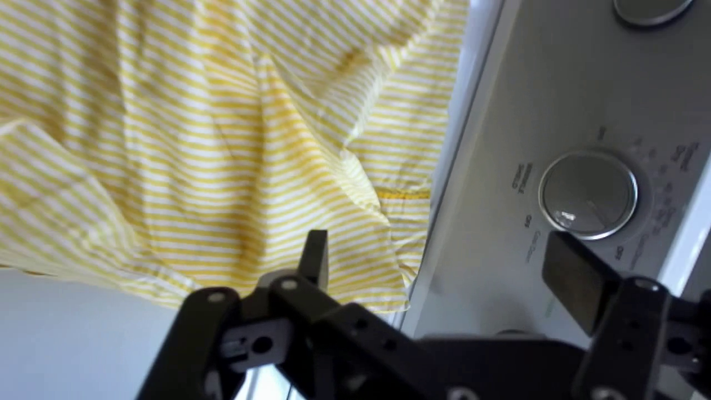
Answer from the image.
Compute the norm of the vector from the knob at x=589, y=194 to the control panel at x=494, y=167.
about 3.2 in
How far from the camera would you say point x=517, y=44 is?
about 14.1 in
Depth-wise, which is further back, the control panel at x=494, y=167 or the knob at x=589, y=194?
the control panel
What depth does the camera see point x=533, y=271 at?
about 13.8 in
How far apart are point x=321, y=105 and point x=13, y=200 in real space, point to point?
about 8.4 in
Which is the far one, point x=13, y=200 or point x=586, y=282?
point x=13, y=200
